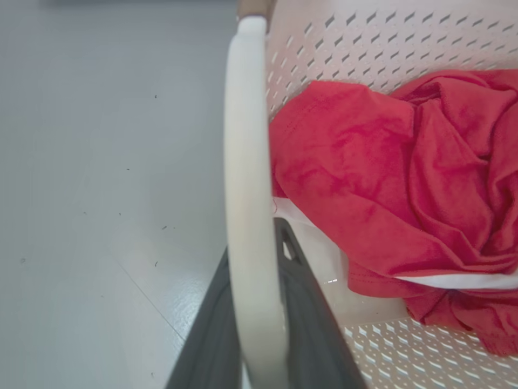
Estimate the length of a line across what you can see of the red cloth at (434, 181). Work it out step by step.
True size ≈ 18.1 cm
Opposite edges: (432, 74), (437, 324)
Apparent size = √((437 − 432)² + (324 − 74)²) = 250 px
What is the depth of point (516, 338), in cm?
16.0
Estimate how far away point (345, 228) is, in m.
0.167
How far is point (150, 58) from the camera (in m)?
0.267
